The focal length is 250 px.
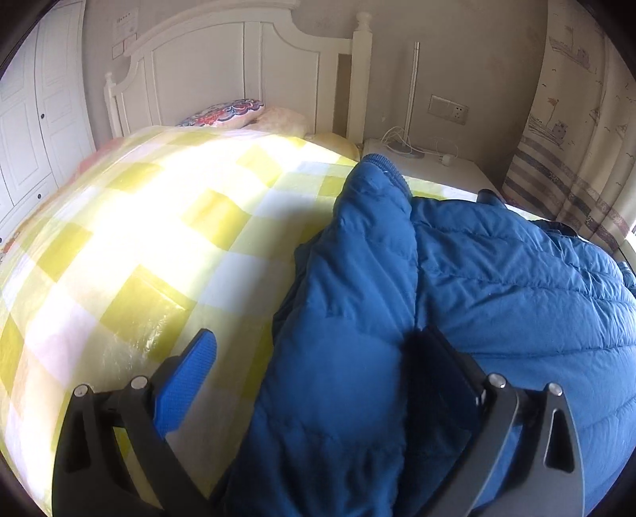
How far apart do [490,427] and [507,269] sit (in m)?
0.118

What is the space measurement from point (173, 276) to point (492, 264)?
22.5 centimetres

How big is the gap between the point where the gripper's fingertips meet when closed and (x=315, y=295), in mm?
29

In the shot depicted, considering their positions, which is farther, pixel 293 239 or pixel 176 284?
pixel 293 239

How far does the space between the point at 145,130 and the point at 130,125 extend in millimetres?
1246

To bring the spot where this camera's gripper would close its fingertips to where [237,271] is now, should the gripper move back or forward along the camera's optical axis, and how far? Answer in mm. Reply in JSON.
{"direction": "forward", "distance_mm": 64}

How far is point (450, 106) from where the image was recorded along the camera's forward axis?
759mm

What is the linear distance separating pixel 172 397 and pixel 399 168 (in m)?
0.807

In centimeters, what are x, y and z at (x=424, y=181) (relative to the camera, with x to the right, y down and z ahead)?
(16.1, -12.0, 33.0)

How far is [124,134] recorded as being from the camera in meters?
1.059

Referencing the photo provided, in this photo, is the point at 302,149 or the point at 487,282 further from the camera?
the point at 302,149

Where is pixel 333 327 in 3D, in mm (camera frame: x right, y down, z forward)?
(7, 27, 101)

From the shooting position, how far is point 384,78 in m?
0.755

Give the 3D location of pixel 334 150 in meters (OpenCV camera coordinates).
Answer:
(0.057, -0.383, 0.787)

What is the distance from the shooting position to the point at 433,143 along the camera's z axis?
89.8 cm

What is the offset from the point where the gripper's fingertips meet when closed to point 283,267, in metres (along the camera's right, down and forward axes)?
(-0.027, -0.031, 0.069)

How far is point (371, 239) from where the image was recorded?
131mm

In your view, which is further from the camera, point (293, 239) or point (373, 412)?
point (293, 239)

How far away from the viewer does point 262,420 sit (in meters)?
0.078

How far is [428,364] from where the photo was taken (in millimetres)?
95

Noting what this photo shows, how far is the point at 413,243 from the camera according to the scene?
13.9 centimetres

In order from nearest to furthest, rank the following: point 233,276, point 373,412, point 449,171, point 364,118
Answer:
point 373,412
point 233,276
point 449,171
point 364,118

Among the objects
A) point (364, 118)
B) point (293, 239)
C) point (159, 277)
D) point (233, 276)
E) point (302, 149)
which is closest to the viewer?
point (159, 277)

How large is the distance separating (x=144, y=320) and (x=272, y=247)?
0.410ft

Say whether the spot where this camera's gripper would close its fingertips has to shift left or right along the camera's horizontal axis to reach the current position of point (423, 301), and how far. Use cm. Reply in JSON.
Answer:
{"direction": "right", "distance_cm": 5.5}

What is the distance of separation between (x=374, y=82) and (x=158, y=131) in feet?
2.784

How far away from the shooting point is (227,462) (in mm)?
95
